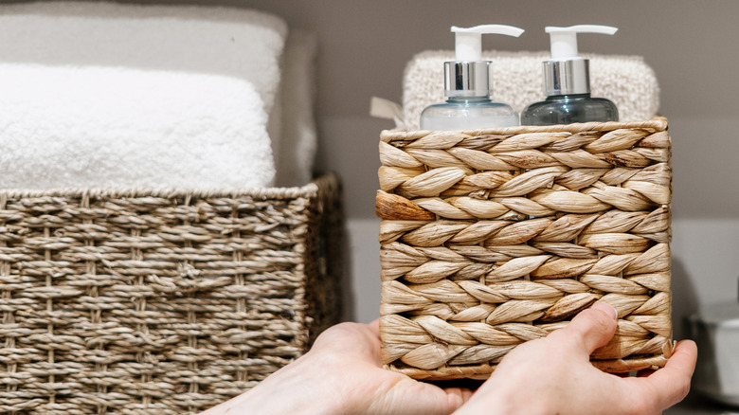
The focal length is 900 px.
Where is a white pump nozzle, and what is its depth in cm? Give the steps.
Location: (475, 39)
Opposite edges: (455, 47), (521, 28)
Apparent size = sqrt((521 - 455)^2 + (47 - 28)^2) = 69 px
True size ≈ 4.3 cm
Depth = focal length * true size / apparent size = 900 * 4.3 / 69 = 56.1 cm
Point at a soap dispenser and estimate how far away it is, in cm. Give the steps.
Location: (470, 86)
Opposite edges: (459, 129), (484, 25)
Apparent size = sqrt((484 - 459)^2 + (129 - 25)^2) = 107 px
True size ≈ 6.6 cm
Depth = focal length * true size / apparent size = 900 * 6.6 / 107 = 55.5 cm
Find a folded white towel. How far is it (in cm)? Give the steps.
Location: (530, 82)
Opposite edges: (403, 81), (658, 86)
Apparent size = sqrt((658 - 403)^2 + (86 - 81)^2) = 255 px
True size ≈ 19.2 cm
Depth = focal length * true size / apparent size = 900 * 19.2 / 255 = 67.8 cm
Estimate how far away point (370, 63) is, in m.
0.763
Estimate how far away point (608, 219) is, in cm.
52.8
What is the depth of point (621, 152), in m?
0.523
